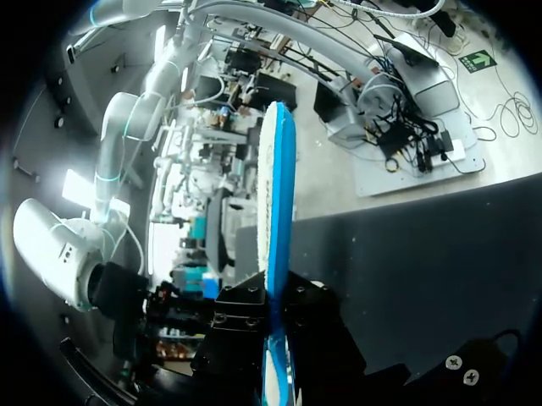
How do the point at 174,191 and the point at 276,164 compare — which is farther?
the point at 174,191

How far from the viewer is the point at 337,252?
27.5 centimetres

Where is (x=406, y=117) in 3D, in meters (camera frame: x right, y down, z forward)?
(0.661, -0.479, 0.667)

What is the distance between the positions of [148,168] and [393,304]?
646.5cm

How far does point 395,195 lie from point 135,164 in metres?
6.525

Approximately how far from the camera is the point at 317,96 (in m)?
0.787

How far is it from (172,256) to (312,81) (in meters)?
6.018

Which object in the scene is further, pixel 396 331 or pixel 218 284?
pixel 218 284

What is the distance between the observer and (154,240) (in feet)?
15.603

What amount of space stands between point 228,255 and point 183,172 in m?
1.294

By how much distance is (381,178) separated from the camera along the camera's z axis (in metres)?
0.859

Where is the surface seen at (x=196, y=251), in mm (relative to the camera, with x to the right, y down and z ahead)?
(-2766, 1398, 5406)

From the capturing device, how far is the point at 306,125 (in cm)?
172.8

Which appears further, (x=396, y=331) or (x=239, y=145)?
(x=239, y=145)

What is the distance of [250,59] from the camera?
9.151 ft

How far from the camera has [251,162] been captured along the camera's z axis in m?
2.424

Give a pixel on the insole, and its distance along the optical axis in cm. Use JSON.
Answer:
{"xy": [277, 203], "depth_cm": 8.5}

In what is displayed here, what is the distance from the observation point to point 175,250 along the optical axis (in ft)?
16.815
